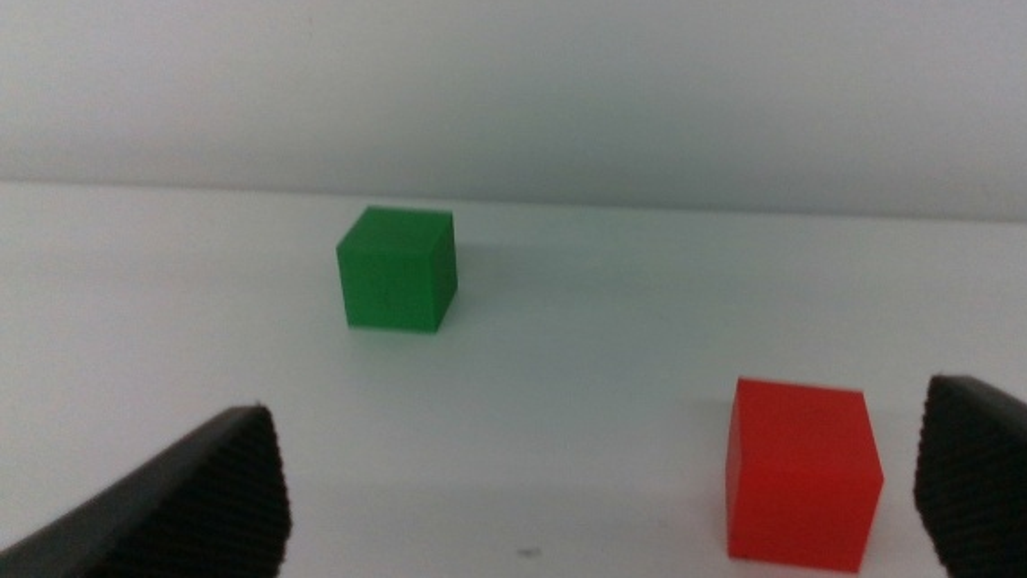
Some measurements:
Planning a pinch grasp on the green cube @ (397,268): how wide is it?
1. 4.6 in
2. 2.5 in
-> 2. 2.5 in
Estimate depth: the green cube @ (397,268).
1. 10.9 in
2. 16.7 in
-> 2. 16.7 in
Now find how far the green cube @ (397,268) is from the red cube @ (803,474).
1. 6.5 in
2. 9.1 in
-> 2. 9.1 in
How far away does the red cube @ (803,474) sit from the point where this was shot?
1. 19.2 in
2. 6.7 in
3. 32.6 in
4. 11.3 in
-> 4. 11.3 in
